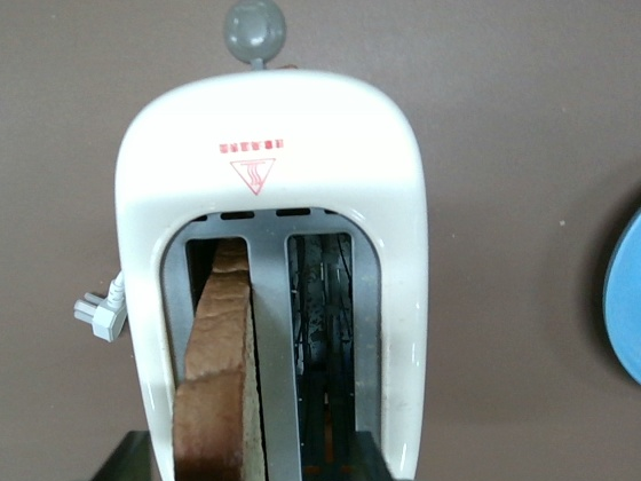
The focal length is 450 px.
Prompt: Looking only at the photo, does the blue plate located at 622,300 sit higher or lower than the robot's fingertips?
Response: The blue plate located at 622,300 is higher in the photo.

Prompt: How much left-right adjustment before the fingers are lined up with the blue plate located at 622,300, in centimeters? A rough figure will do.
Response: 26 centimeters to the right or so.

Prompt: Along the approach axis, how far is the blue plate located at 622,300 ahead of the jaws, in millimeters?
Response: 156 millimeters from the fingertips.

